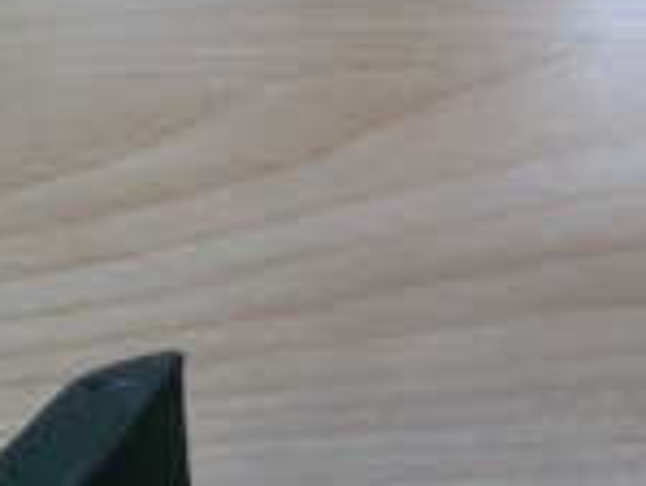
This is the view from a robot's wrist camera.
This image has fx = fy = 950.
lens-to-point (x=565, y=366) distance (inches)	5.1
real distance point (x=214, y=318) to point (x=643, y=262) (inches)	2.6
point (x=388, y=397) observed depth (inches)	5.2
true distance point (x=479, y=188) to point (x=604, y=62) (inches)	1.4
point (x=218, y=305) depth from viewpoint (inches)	6.0
